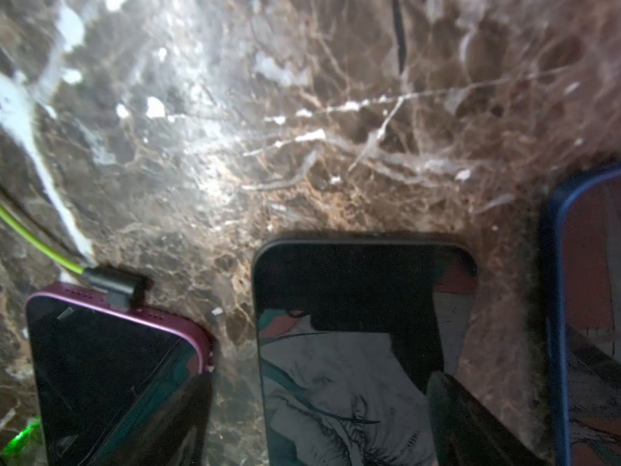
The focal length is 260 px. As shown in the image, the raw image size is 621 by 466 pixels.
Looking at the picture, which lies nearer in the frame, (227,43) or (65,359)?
(227,43)

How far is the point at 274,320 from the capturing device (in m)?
0.094

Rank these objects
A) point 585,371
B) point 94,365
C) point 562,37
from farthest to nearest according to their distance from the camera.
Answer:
point 94,365 → point 585,371 → point 562,37

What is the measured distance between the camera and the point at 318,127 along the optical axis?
75 millimetres

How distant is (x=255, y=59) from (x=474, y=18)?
5.5 cm

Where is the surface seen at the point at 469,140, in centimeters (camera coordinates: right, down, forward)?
(4.4, -2.4, 7.2)

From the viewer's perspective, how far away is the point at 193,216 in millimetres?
89

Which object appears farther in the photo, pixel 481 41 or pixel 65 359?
pixel 65 359

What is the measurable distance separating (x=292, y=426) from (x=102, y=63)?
137 mm

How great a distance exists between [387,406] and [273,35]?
0.404 feet

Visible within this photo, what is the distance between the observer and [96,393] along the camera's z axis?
0.372 ft

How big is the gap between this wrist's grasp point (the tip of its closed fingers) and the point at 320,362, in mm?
8

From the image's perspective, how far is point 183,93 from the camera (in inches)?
2.99

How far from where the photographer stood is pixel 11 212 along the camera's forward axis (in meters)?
0.095

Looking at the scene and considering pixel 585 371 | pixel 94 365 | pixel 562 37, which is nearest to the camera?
pixel 562 37

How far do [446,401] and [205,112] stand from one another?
109 millimetres

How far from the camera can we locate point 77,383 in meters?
0.112

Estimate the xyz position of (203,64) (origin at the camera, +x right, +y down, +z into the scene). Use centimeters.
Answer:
(-2.9, -4.3, 7.3)

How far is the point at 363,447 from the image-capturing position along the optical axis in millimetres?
111

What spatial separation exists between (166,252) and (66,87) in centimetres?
5.3

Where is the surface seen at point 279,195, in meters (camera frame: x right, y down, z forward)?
(-0.010, -0.011, 0.083)

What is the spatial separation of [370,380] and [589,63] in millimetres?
108

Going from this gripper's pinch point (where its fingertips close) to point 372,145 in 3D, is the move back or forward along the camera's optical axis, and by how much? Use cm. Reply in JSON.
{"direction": "back", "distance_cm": 1.9}

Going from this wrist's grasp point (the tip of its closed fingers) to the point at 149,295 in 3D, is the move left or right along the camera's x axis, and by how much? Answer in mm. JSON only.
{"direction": "left", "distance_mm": 65}

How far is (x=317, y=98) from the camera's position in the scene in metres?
0.073

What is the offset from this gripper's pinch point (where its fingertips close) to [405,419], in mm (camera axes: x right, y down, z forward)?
(36, 18, 9)

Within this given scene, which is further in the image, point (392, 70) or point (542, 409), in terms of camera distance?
point (542, 409)
